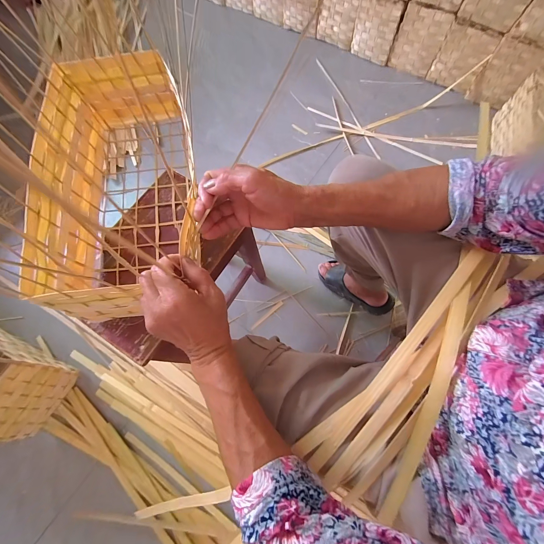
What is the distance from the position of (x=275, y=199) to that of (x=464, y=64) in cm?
123.9

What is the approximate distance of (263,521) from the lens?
0.708 feet

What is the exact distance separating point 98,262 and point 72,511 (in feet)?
2.299

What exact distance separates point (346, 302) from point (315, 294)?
9.7 cm

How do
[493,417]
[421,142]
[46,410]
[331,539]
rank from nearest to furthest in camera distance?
[331,539], [493,417], [46,410], [421,142]

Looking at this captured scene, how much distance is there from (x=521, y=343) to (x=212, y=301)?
1.045ft

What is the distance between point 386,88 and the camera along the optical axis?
1096mm

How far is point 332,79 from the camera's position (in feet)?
3.757

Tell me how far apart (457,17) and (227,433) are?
1.428 m

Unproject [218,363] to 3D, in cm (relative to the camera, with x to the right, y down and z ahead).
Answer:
(-5.9, 10.1, 28.5)

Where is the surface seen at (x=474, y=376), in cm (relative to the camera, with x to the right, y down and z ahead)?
(20.5, 10.6, 25.7)

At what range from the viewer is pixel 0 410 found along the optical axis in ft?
1.941

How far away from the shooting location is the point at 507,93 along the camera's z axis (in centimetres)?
95.4

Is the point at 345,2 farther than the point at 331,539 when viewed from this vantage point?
Yes

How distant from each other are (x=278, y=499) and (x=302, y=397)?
11.3cm

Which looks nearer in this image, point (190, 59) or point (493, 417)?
point (493, 417)

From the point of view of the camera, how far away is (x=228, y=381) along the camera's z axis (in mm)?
278

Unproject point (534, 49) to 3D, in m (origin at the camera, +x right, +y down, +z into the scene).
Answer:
(0.879, -0.742, 0.848)

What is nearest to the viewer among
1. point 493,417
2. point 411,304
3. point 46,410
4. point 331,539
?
point 331,539

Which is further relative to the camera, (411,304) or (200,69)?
(200,69)

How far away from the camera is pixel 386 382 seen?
30.5 centimetres

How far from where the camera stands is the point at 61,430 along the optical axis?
0.715 metres

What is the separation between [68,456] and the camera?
0.748m
